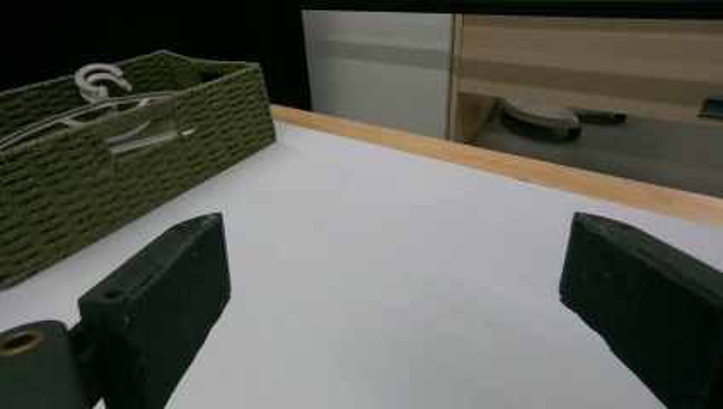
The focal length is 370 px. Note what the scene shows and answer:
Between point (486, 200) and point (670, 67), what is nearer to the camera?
point (486, 200)

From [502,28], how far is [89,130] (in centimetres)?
132.4

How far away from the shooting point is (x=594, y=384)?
0.246 m

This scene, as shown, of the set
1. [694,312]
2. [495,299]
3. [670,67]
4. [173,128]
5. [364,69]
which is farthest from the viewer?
[364,69]

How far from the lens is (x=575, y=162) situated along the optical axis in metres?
1.564

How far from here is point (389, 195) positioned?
0.442 m

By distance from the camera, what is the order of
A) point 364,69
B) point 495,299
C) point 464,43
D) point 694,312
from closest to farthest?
1. point 694,312
2. point 495,299
3. point 464,43
4. point 364,69

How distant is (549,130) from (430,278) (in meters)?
1.779

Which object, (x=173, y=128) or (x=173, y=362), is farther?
(x=173, y=128)

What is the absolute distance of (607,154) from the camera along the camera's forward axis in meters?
1.600

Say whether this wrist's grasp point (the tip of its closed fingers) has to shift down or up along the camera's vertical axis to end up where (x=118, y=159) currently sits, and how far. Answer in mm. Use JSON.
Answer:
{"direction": "up", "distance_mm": 56}

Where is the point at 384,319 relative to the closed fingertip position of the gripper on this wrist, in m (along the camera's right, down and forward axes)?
(0.010, 0.087, 0.189)

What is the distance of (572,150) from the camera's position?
5.418 feet

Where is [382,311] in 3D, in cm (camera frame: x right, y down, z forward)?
(1.8, 8.9, 30.9)

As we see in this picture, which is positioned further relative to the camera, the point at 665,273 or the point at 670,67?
the point at 670,67

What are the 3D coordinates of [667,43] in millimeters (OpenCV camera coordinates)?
(903, -473, 1084)

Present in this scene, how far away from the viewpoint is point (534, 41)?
126.9cm

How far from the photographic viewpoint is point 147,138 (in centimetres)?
43.2

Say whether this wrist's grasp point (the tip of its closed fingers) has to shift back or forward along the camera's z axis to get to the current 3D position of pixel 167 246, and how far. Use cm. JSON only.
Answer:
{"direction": "back", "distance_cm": 4.0}

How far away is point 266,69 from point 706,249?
1554mm

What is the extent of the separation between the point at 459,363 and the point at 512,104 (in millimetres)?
1806

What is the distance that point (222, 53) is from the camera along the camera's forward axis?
1.385m

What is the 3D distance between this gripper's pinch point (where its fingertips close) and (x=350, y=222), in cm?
29.5

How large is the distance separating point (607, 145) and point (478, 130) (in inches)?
22.63

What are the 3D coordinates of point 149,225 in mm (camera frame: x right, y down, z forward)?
(-248, 26, 432)

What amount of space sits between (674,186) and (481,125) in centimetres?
84.8

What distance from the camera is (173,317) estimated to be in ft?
0.222
